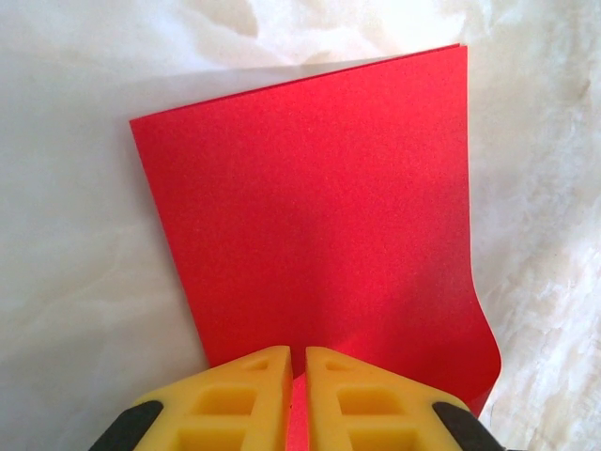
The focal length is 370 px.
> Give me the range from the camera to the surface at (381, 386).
7.0cm
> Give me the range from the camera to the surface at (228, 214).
7.6cm
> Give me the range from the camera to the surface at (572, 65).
14.0cm
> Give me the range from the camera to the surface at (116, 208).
6.5cm
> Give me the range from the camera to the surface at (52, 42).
5.5cm
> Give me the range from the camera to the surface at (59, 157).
5.8cm
